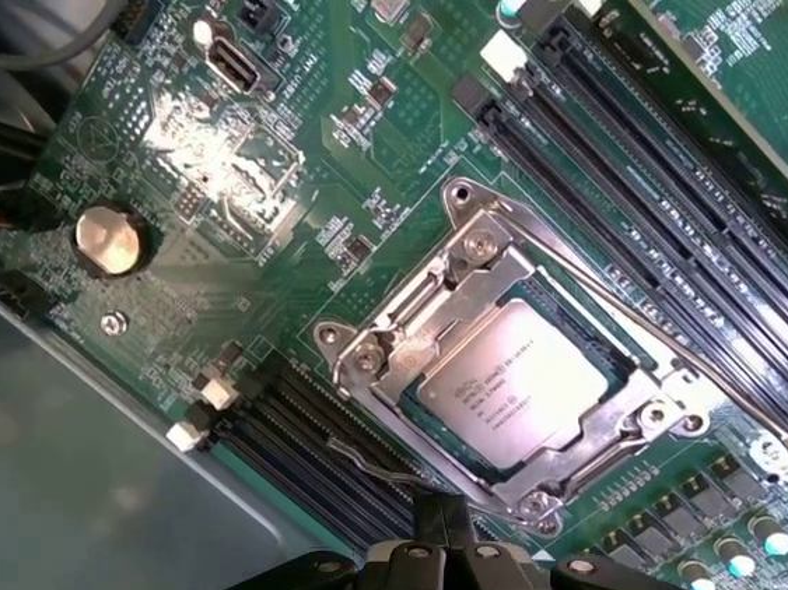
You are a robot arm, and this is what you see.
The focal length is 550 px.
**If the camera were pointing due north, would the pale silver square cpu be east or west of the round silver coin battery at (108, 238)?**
East

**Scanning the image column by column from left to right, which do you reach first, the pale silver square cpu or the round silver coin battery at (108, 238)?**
The round silver coin battery

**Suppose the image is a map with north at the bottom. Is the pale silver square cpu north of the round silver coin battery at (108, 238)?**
Yes

